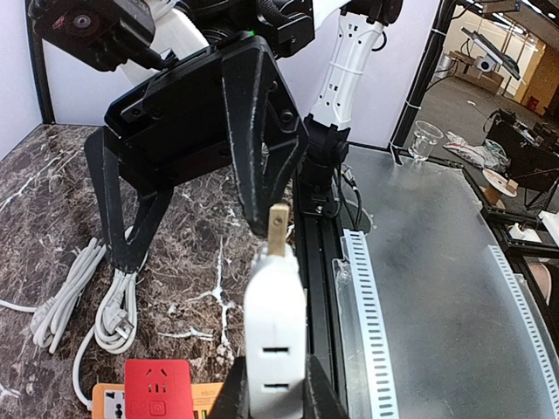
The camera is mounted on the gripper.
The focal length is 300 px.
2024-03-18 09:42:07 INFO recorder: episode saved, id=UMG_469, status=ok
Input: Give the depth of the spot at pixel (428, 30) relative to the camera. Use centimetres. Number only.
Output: 55.2
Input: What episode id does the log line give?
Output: The episode id is UMG_469.
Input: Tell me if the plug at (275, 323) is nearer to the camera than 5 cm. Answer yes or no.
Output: No.
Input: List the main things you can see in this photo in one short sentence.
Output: I can see a black two-fingered robot gripper, a white and black robot arm, bundled white cables, a red socket block, a dark marbled surface and a clear cup.
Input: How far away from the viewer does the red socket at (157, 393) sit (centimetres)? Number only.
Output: 21.0
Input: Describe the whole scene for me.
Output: A robot workspace is seen at a tilt, with a black gripper over a dark marbled surface where white cables and a red socket block lie. A white and black robot arm stands behind it, next to a frosted clear panel. In the background there is a room with a clear cup, cardboard boxes and assorted clutter.
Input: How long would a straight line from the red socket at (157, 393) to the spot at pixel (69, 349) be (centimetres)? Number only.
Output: 17.6
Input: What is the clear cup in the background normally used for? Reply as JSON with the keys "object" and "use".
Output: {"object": "clear cup", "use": "holding drinks"}
